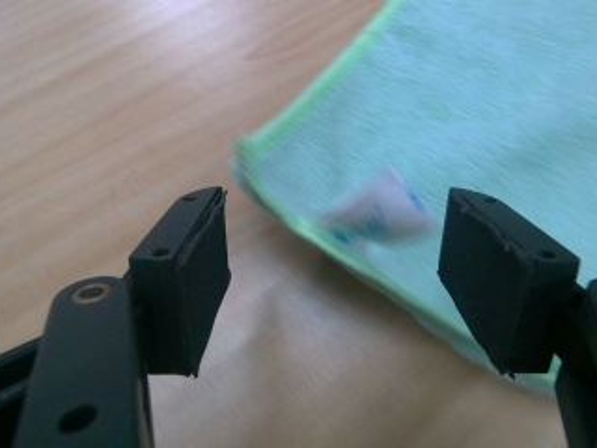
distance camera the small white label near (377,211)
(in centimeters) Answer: 14.6 cm
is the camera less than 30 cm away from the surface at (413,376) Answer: yes
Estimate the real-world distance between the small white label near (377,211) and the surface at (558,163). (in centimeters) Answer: 7.6 cm
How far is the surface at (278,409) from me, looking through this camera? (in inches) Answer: 5.0 in
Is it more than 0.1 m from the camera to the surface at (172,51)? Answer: yes
